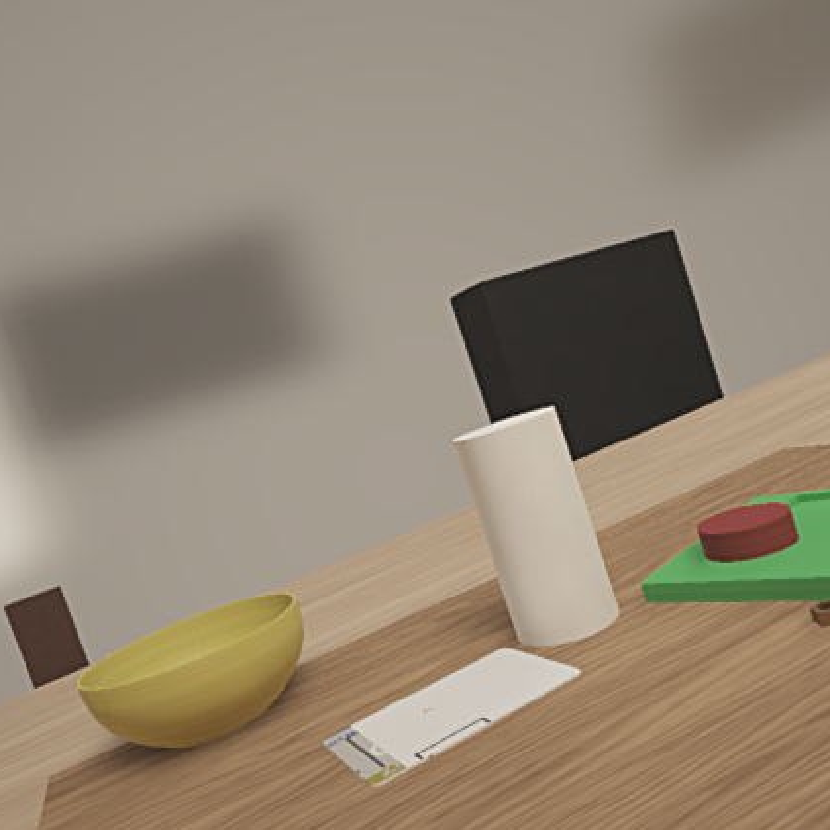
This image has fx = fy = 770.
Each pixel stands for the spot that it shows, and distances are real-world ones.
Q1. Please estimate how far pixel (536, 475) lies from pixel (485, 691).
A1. 8.5cm.

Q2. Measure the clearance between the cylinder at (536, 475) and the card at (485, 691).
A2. 0.7cm.

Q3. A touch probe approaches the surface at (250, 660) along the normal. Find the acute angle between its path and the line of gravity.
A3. 82°.

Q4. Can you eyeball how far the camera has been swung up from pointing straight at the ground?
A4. 89°.

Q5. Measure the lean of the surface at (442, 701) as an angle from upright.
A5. 90°.

